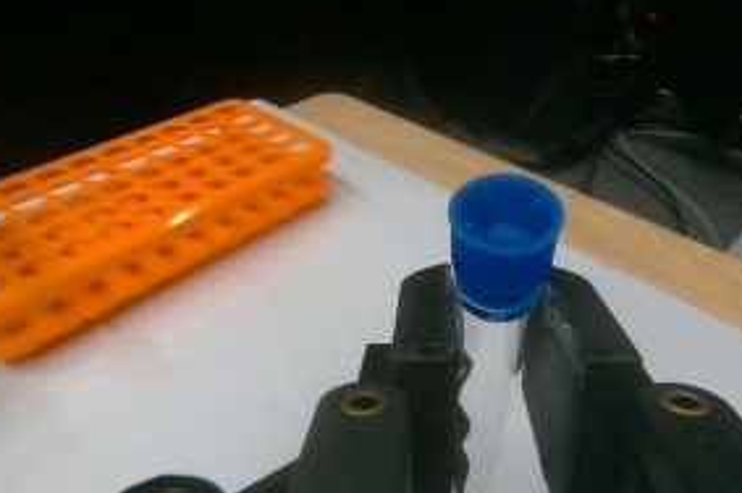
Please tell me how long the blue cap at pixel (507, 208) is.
close to 0.020 m
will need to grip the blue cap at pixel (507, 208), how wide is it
0.013 m, roughly.
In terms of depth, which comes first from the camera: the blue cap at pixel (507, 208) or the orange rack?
The blue cap is the nearer one.
